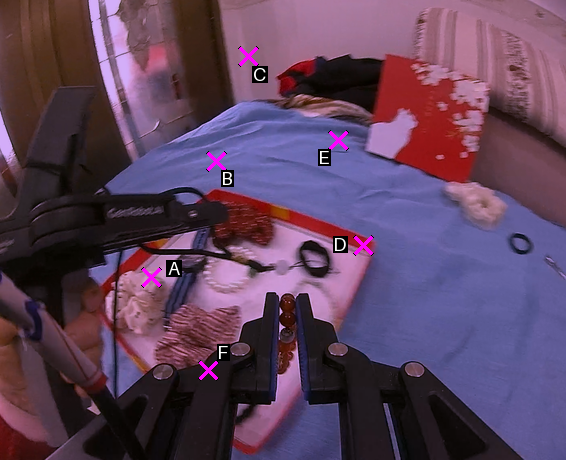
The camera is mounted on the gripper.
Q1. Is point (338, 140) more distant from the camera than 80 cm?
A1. no

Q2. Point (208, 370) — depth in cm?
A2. 6.5

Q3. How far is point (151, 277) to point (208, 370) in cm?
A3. 21.6

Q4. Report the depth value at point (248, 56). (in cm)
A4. 97.5

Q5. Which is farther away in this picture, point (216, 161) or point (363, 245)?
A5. point (216, 161)

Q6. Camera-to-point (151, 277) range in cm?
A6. 24.3

